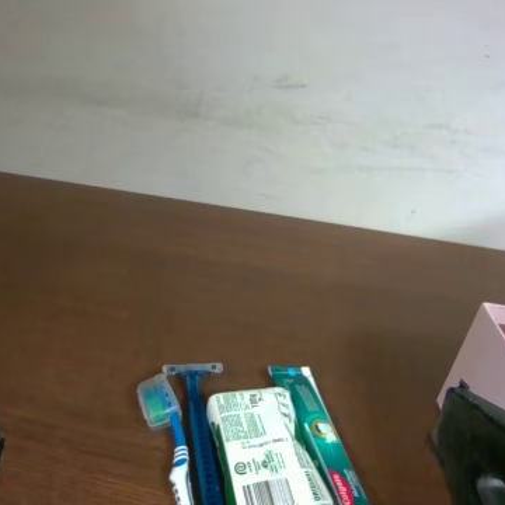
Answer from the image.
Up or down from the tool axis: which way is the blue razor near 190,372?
Down.
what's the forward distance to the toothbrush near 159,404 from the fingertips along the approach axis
0.164 metres.
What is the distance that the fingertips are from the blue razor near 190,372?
0.258 metres.
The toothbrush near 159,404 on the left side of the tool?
Yes.
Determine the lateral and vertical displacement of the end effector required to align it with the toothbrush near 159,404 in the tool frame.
0.041 metres left; 0.158 metres down.
